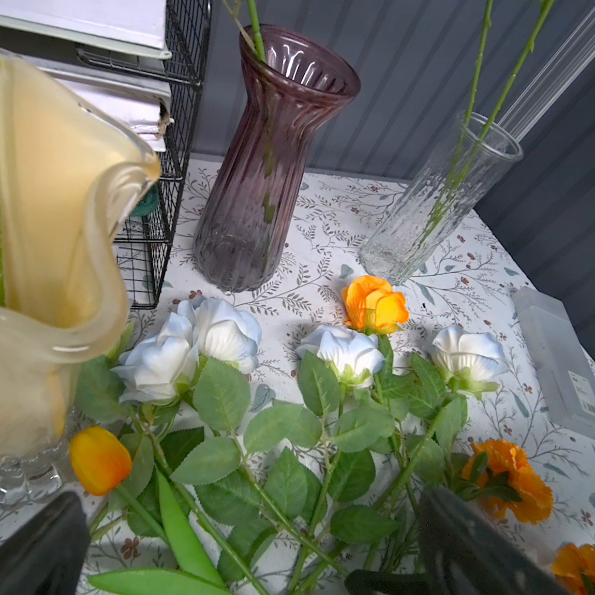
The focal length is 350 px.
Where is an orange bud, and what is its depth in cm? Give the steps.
Pixel: (99, 456)
Opposite edges: (78, 433), (118, 484)
Span in pixels = sqrt((118 - 78)^2 + (484 - 433)^2) = 65 px
Actual span: about 4.3 cm
Depth = focal length * actual span / span in pixels = 350 * 4.3 / 65 = 23.2 cm
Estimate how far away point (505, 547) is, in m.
0.072
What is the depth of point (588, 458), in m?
0.420
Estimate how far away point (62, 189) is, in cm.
14.2
